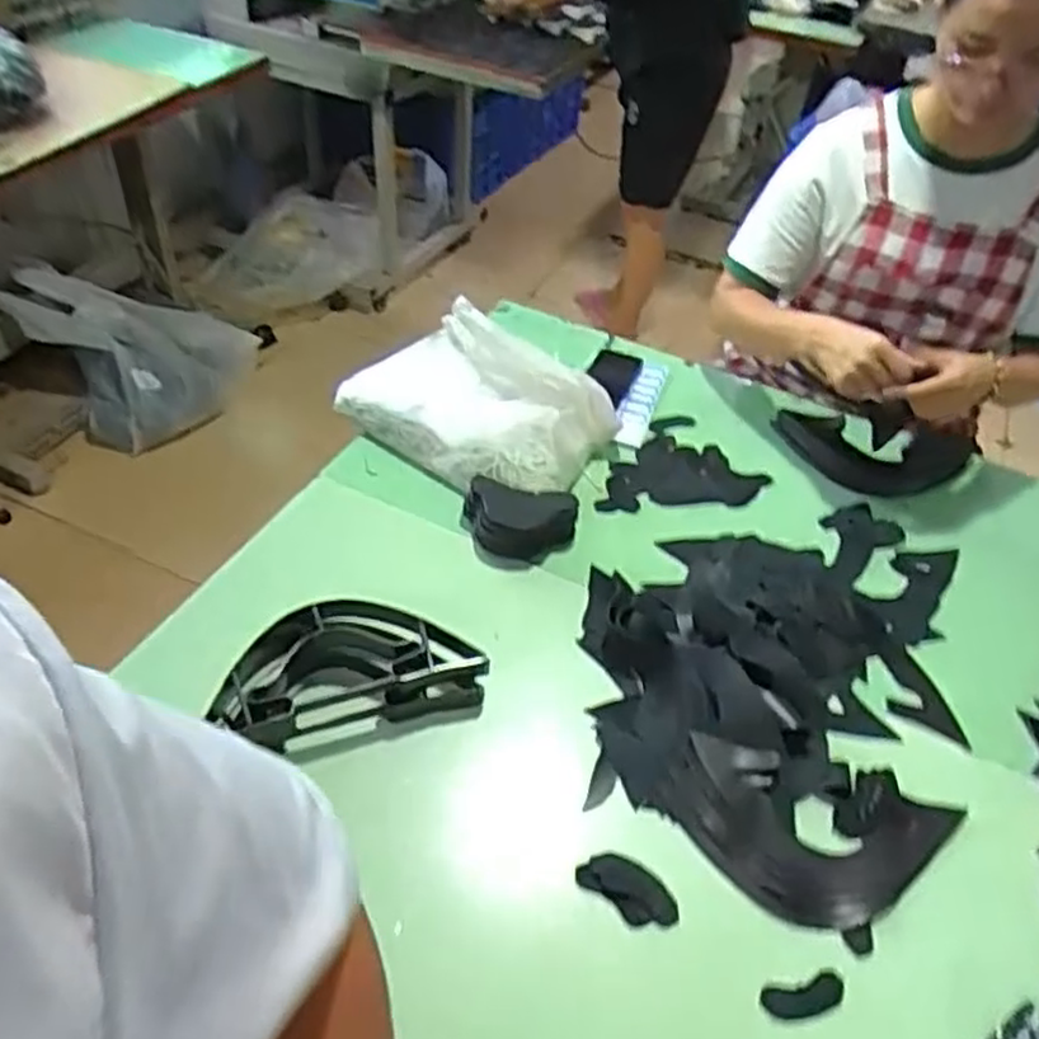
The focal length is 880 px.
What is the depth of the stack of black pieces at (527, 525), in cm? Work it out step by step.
Opposite edges: (463, 513), (574, 534)
Real span ≈ 13.6 cm
Apparent span = √((574 − 463)² + (534 − 513)²) = 113 px
Depth = focal length × real span ÷ apparent span = 880 × 13.6 ÷ 113 = 105.9 cm
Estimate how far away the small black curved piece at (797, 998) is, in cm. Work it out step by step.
Opposite edges: (761, 1006), (844, 985)
Real span ≈ 7.1 cm
Apparent span = √((844 − 761)² + (1006 − 985)²) = 86 px
Depth = focal length × real span ÷ apparent span = 880 × 7.1 ÷ 86 = 72.7 cm
